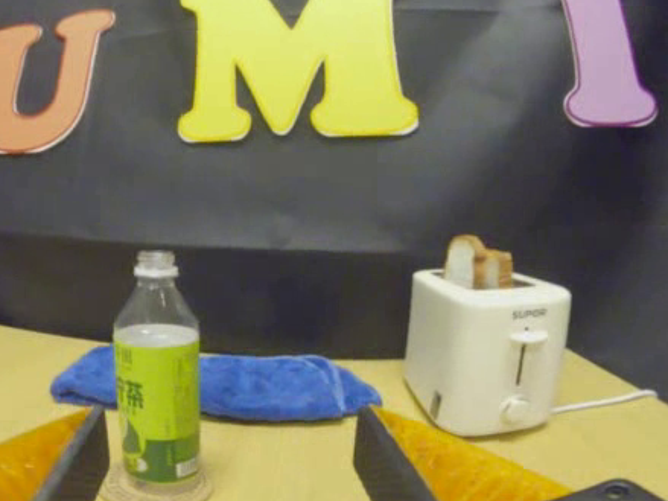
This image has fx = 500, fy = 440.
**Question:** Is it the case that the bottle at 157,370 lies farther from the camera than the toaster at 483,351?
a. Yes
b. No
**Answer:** b. No

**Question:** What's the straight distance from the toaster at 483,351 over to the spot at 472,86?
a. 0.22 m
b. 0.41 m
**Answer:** b. 0.41 m

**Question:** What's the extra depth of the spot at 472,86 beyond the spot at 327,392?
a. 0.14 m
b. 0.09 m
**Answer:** b. 0.09 m

